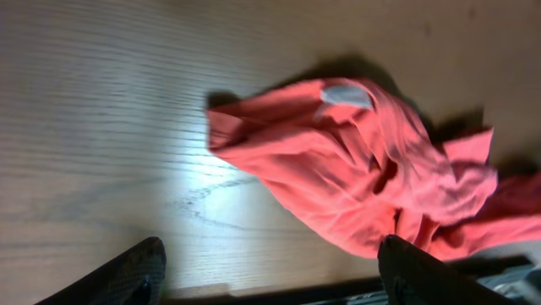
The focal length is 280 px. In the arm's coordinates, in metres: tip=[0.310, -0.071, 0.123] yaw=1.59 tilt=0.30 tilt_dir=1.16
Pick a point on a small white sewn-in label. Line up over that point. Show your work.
Small white sewn-in label: pixel (336, 94)
Spot straight below the gripper: (222, 101)
Error right in the image ≈ 0.081 m
Error up in the image ≈ 0.006 m
Image right, in the arm's axes = (cos(yaw), sin(yaw)) = (cos(1.59), sin(1.59)) = (-0.019, 1.000)
Image up, in the arm's axes = (-sin(yaw), cos(yaw)) = (-1.000, -0.019)
Move = error right × image right + error up × image up = 0.081 × (-0.019, 1.000) + 0.006 × (-1.000, -0.019) = (-0.008, 0.081) m
New position = tip + move = (0.310, -0.071) + (-0.008, 0.081) = (0.302, 0.010) m
Length of the move = √((-0.008)² + 0.081²) = 0.081 m
Already lined up (within 0.02 m)? 0.081 ≥ 0.02, so no
